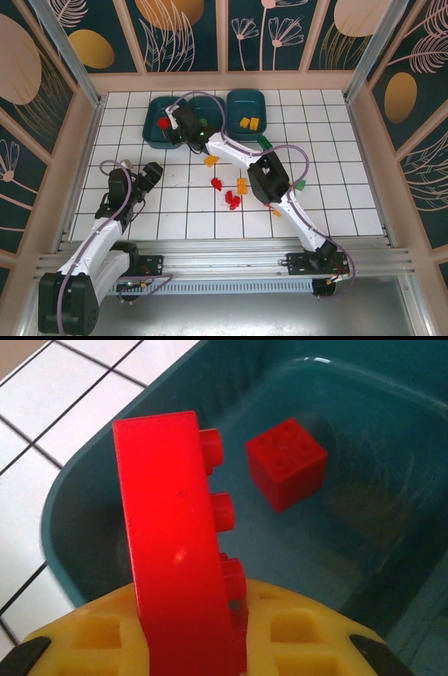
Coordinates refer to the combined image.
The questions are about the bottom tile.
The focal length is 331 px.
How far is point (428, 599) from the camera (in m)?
0.11
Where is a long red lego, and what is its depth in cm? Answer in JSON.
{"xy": [172, 542], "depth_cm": 7.0}
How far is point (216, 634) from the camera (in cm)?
6.8
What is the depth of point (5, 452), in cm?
29.0
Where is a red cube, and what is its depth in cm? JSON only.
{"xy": [286, 462], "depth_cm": 17.5}
